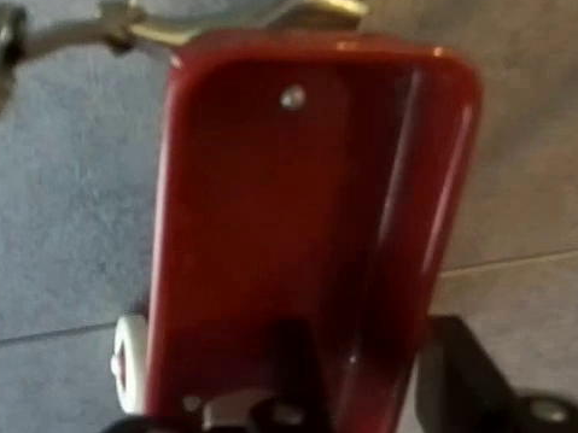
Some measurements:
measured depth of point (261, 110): 14.6 cm.
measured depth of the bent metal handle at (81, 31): 15.3 cm.
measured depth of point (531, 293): 21.4 cm.
